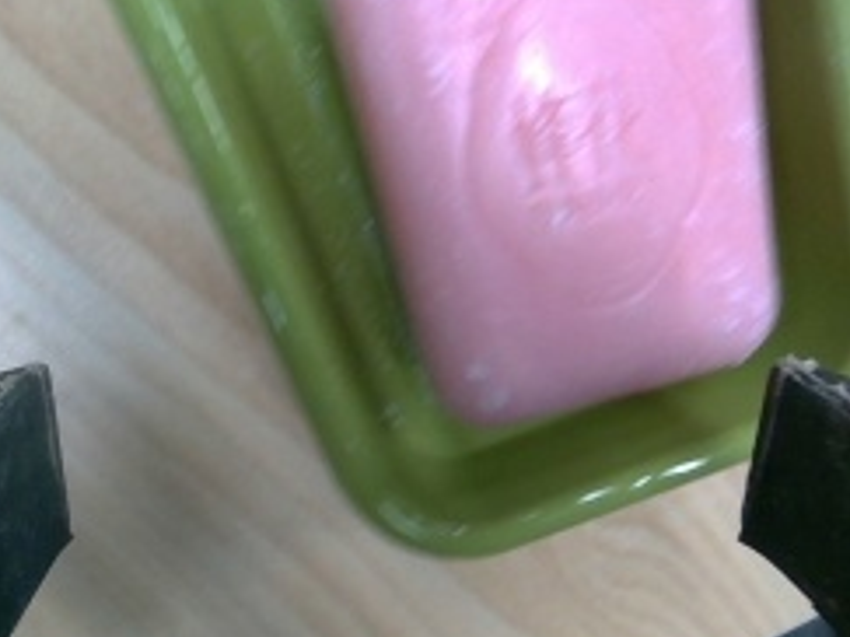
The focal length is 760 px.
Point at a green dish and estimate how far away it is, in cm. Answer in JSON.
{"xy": [323, 390], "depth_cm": 11.7}
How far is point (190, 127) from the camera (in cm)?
10.1
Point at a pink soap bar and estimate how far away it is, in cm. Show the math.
Pixel: (561, 166)
Endpoints: (381, 192), (767, 159)
Size in pixels = √((767 - 381)² + (192 - 159)²) = 387 px
Actual size ≈ 5.4 cm
Distance = focal length · actual size / size in pixels = 760 · 5.4 / 387 = 10.6 cm
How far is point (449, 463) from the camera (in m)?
0.145
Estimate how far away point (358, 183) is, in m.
0.128
